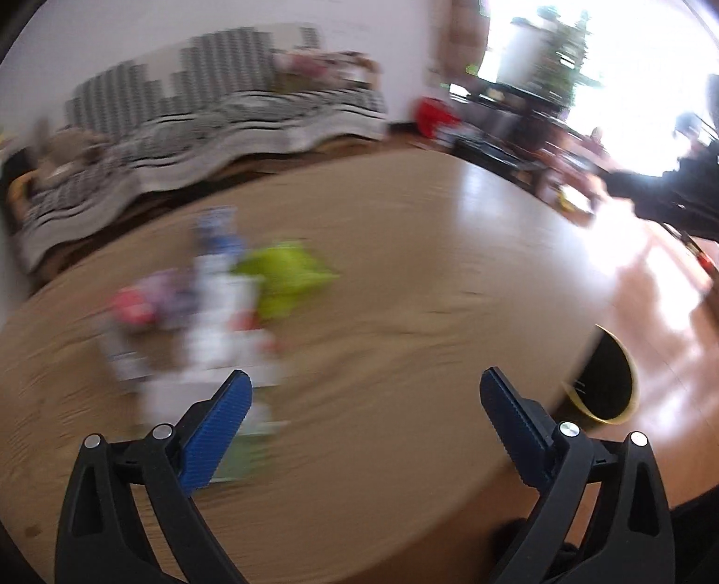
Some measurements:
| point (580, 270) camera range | 0.339 meters |
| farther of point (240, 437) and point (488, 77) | point (488, 77) |
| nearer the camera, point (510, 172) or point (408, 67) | point (510, 172) |
